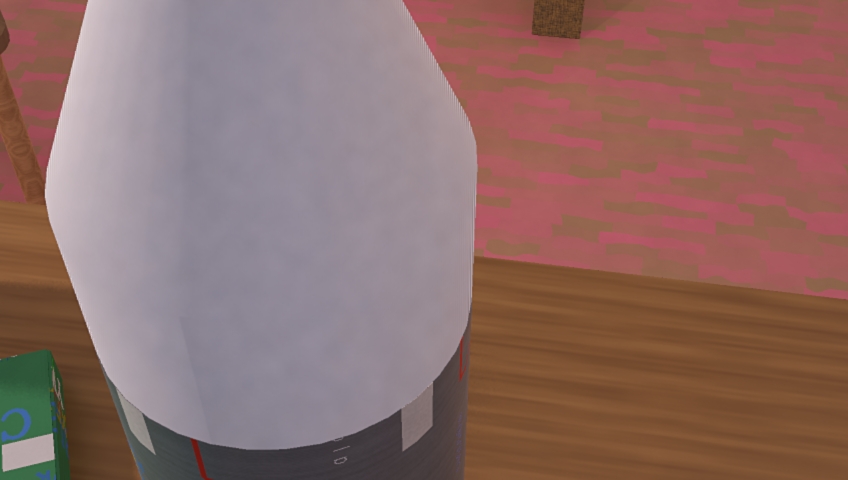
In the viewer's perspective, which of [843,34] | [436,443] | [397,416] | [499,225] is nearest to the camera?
[397,416]

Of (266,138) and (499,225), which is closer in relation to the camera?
(266,138)

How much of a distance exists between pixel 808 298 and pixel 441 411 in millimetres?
245

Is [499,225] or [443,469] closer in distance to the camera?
[443,469]

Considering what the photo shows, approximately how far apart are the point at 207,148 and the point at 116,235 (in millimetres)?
23

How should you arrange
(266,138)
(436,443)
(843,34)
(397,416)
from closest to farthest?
(266,138) → (397,416) → (436,443) → (843,34)

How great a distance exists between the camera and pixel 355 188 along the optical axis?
6.55 inches

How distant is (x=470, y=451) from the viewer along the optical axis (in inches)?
14.56

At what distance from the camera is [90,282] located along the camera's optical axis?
6.99 inches

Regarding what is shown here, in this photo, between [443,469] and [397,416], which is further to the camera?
[443,469]

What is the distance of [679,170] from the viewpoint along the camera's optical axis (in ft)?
5.484

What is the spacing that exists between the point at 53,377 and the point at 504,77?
1513mm

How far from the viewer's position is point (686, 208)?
1615 millimetres

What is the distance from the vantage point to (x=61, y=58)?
1.868 meters

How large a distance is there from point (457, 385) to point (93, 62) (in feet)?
0.319

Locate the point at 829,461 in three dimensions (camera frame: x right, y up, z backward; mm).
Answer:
(135, -74, -367)

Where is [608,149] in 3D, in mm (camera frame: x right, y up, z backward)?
(286, 141, -1705)

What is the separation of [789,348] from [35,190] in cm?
107.5

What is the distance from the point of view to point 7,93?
1.193 m

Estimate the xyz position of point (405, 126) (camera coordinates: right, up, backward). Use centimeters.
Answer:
(-0.3, 1.8, -17.1)

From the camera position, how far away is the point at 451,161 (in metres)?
0.183

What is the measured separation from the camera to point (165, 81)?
156mm

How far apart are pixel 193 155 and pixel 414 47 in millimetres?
40
